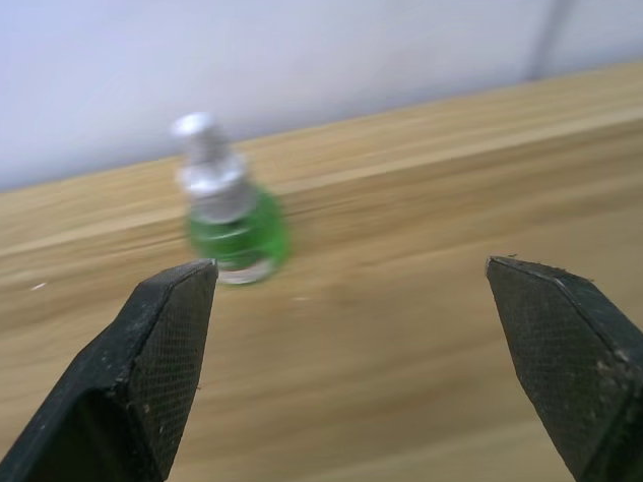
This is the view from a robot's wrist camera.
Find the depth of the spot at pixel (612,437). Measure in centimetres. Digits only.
6.1
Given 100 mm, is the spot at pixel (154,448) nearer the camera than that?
Yes
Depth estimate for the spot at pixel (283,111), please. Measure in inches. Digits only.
10.7
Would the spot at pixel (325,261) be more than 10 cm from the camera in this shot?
Yes
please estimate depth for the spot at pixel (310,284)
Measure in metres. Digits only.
0.191
